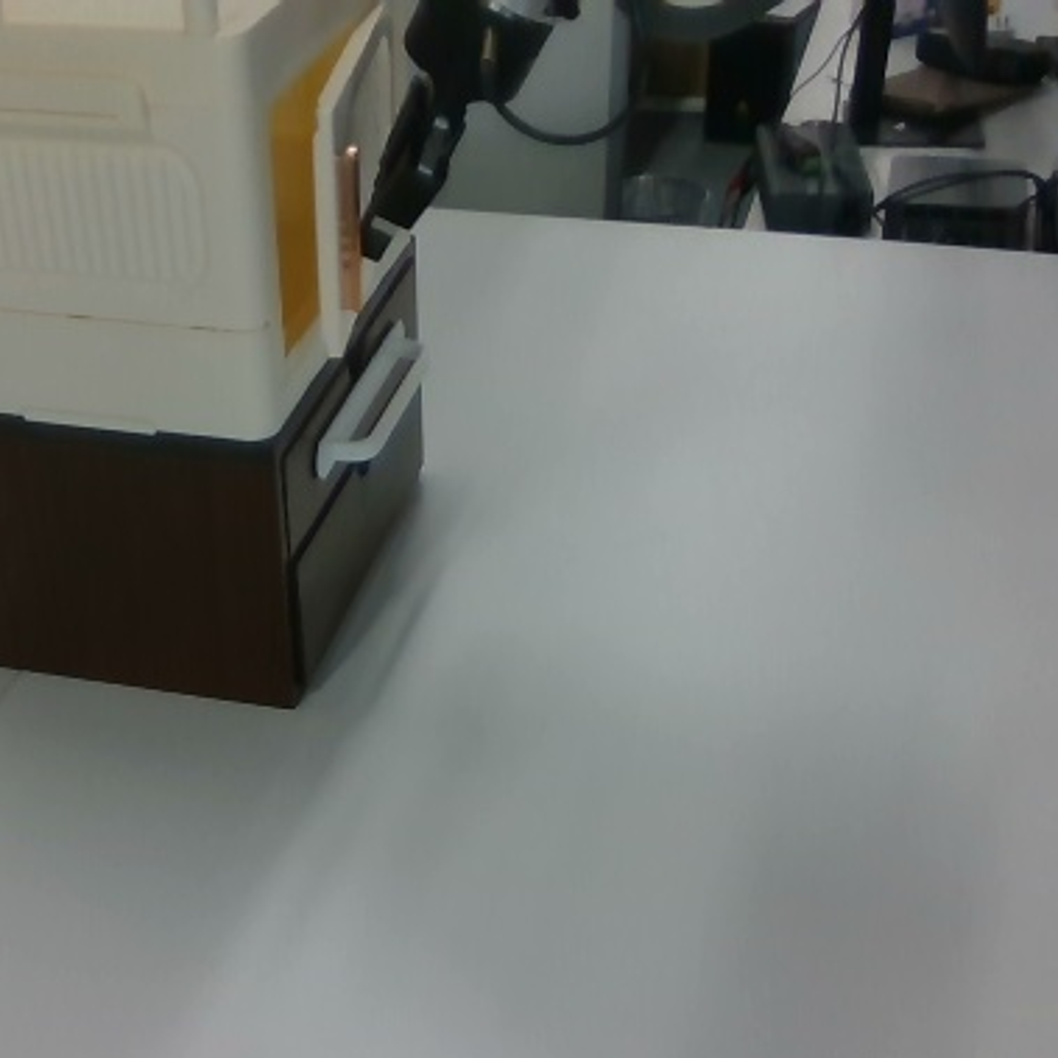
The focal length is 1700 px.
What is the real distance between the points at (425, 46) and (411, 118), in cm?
4.7
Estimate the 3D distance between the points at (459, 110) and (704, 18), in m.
0.187
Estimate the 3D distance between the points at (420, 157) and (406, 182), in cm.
2.0
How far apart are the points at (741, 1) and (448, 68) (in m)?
0.199
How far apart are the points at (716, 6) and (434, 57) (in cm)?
19.7
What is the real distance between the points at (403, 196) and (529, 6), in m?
0.137
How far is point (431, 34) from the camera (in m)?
0.966
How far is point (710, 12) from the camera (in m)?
0.822
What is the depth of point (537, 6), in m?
0.934
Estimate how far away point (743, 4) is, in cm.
81.8
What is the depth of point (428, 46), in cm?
96.8
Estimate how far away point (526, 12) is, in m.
0.936
